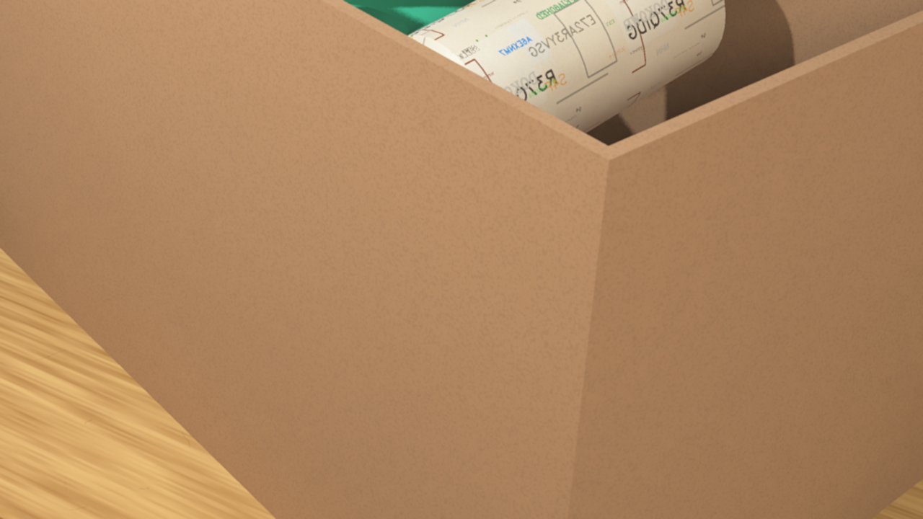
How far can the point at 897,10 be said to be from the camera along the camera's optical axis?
1.724ft

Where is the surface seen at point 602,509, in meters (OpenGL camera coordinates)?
(0.038, -0.068, -0.370)

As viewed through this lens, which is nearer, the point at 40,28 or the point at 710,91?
the point at 40,28

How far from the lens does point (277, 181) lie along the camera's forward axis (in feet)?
1.361

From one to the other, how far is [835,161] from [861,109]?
0.015 meters

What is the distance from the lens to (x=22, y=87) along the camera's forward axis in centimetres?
55.1

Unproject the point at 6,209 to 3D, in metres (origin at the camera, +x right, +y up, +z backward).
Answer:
(-0.207, 0.023, -0.619)

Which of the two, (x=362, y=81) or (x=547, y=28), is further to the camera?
(x=547, y=28)

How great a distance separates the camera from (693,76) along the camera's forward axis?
0.618 metres

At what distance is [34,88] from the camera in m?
0.541

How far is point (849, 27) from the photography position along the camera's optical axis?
21.45 inches

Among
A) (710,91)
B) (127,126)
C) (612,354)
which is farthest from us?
(710,91)

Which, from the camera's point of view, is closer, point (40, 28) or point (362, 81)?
point (362, 81)

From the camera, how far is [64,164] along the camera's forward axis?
0.545 meters

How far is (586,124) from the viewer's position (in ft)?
1.693

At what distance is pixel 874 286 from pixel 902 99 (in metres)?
0.069

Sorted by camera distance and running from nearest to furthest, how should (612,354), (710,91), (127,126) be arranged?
(612,354) → (127,126) → (710,91)

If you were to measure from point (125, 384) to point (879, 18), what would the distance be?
13.34 inches

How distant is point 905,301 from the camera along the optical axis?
44.5 cm

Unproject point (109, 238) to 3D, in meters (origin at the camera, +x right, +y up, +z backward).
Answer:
(-0.139, 0.008, -0.537)

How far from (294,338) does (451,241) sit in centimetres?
10.7

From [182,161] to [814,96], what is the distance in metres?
0.218

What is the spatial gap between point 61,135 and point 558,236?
28.5 cm
